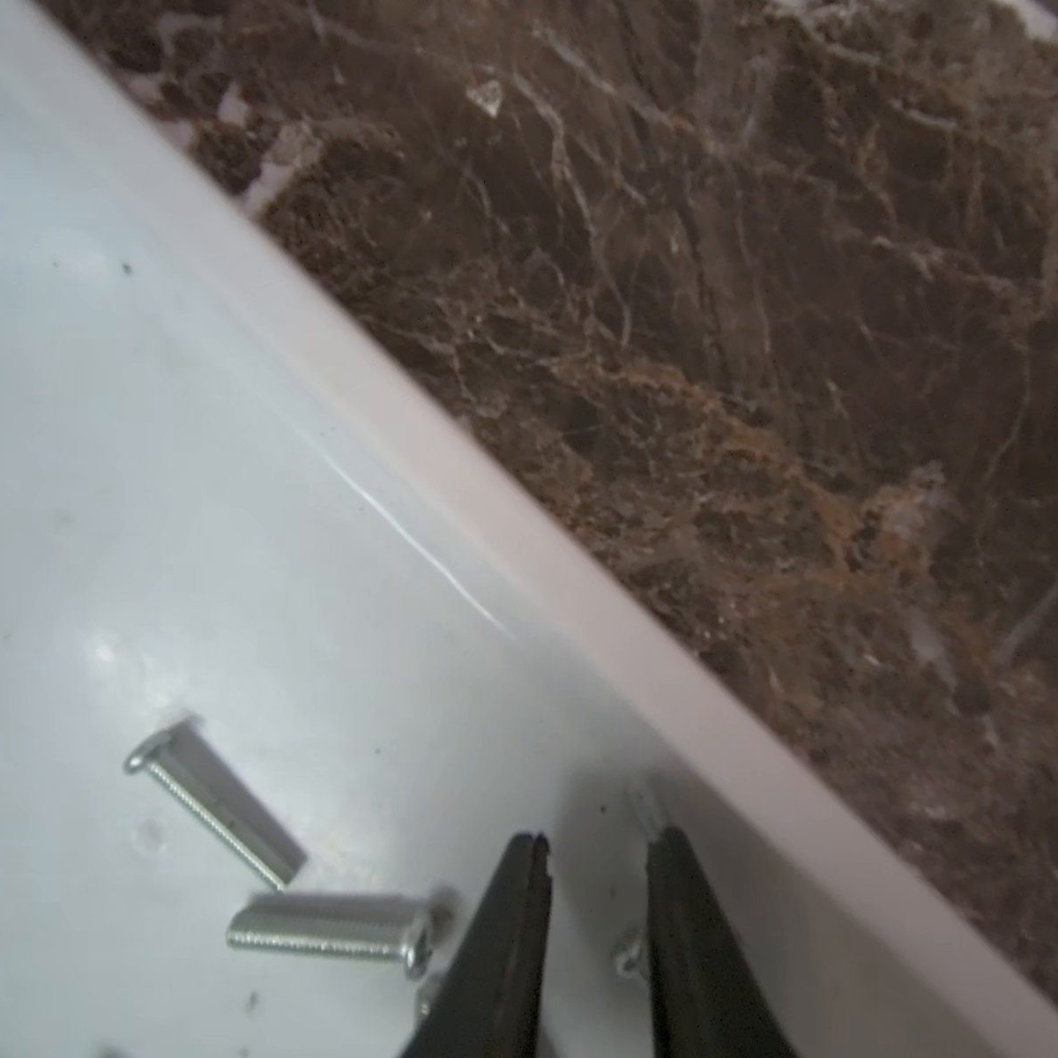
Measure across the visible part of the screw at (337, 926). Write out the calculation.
Real size ~ 3.3 cm
Opposite edges: (243, 909), (432, 943)
Size in pixels = sqrt((432 - 243)**2 + (943 - 909)**2) = 192 px
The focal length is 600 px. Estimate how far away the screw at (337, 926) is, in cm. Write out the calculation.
Depth = focal length * real size / size in pixels = 600 * 3.3 / 192 = 10.3 cm
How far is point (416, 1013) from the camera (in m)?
0.104
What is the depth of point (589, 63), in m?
0.114
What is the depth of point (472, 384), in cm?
11.1
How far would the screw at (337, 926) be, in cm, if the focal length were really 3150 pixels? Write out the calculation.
Depth = focal length * real size / size in pixels = 3150 * 3.3 / 192 = 54.1 cm
